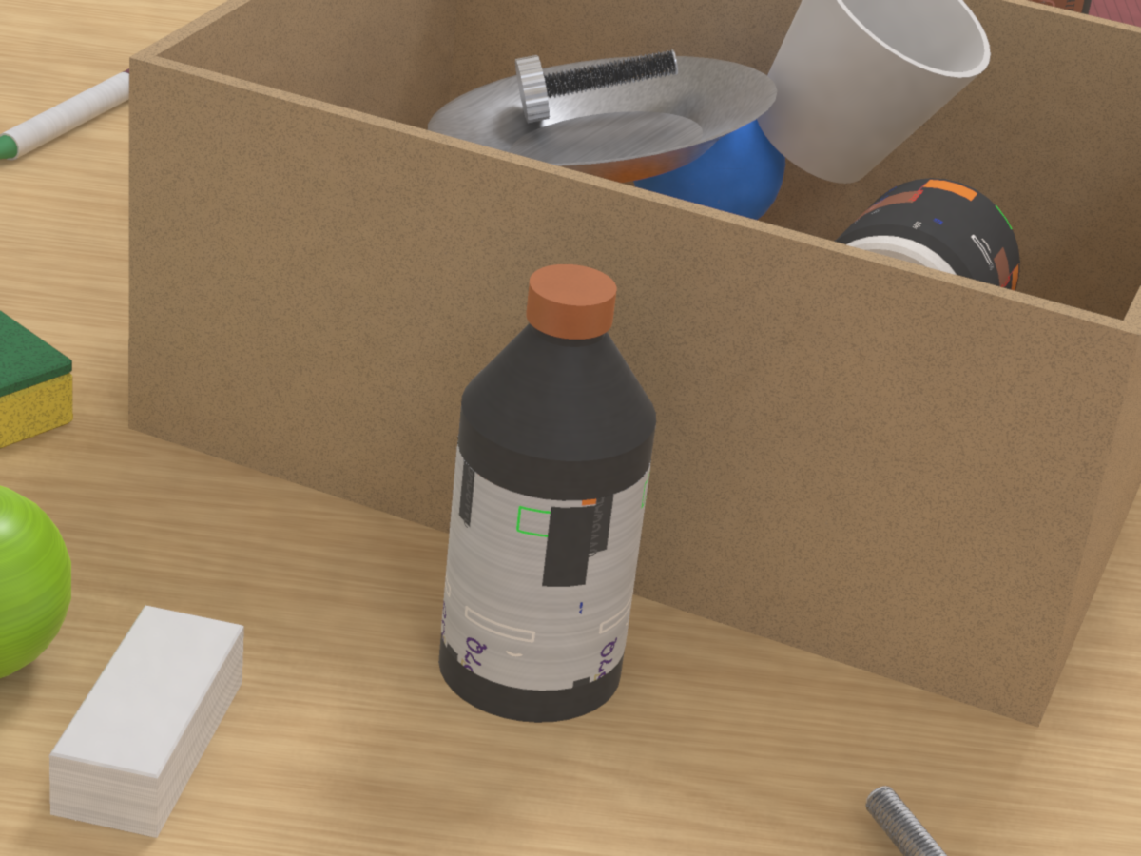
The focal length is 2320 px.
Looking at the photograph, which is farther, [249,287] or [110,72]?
[110,72]

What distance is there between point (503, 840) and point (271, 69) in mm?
379

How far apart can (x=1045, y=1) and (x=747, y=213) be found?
38.8cm

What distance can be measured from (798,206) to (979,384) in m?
0.342

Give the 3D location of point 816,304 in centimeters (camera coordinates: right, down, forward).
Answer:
(8.8, -4.4, 83.4)

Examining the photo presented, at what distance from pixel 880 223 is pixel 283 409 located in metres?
0.254

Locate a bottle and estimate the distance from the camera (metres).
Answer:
[547, 511], 0.801 metres

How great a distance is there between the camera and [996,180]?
1.101 meters

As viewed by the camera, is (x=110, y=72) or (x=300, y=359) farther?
(x=110, y=72)

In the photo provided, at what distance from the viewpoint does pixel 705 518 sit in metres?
0.895

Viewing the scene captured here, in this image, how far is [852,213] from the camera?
1.139m

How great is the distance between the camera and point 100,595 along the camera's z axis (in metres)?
0.889

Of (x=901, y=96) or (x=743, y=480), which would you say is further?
(x=901, y=96)

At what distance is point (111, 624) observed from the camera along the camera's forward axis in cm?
87.4

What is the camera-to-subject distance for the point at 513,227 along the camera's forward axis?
87.0 centimetres

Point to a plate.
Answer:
[616, 118]

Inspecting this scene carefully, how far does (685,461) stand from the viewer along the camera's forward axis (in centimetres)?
88.7

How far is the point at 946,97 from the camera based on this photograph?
1.006 m

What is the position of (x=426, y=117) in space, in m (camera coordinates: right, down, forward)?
(-0.073, -0.158, 1.179)
